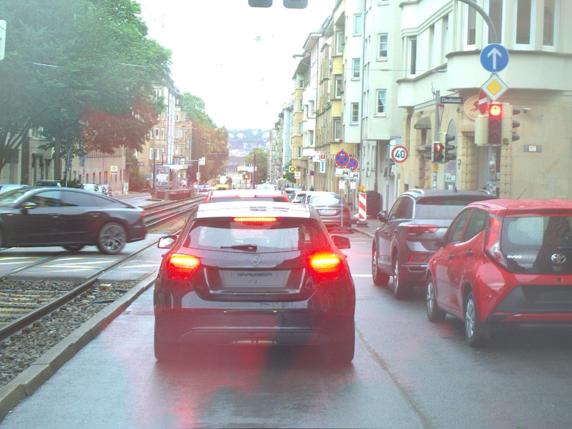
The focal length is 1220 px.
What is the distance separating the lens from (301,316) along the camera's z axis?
33.9 ft

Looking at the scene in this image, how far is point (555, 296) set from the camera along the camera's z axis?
38.6 ft

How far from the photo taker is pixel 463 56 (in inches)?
1498

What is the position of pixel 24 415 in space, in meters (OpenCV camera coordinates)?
(-1.80, 1.37, 8.38)

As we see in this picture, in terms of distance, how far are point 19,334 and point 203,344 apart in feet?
10.6

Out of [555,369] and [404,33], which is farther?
[404,33]

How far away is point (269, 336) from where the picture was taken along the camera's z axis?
1031 centimetres

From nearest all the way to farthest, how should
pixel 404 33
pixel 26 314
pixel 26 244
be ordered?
pixel 26 314 → pixel 26 244 → pixel 404 33

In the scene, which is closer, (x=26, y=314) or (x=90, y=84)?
(x=26, y=314)

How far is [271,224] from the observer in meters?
10.6

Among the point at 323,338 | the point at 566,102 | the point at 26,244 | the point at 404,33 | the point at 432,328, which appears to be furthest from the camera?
the point at 404,33

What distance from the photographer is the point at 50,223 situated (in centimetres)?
2535

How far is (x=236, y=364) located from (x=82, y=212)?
15.7 metres

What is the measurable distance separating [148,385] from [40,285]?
9995 mm

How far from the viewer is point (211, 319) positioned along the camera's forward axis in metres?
10.4

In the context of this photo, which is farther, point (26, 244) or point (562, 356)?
point (26, 244)

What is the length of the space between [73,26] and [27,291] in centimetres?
4285

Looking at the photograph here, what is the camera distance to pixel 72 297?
18.3m

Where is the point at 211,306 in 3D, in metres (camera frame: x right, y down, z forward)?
(-0.63, 0.77, 10.34)

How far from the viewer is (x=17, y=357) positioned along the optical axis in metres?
11.3

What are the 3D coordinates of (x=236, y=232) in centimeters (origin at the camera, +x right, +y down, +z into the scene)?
(-42, 15, 1048)

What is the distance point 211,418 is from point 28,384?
1635 millimetres

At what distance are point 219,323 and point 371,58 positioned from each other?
216 feet
